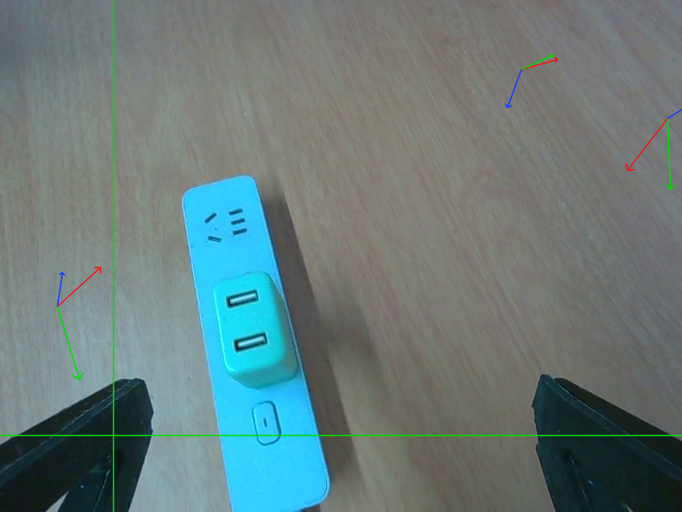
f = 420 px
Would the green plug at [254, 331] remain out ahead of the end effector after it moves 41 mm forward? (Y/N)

Y

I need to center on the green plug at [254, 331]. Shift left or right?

Left

